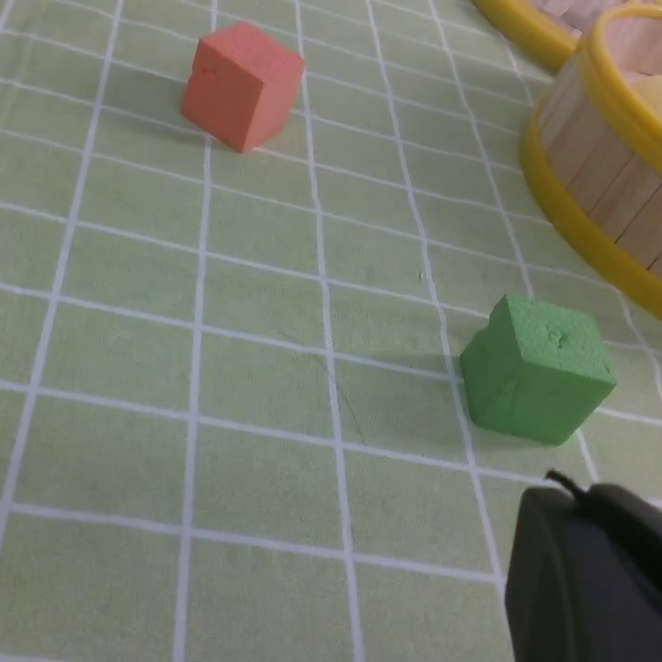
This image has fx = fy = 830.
Measured across, the green cube at (x=537, y=382) comes to 5.1 centimetres.
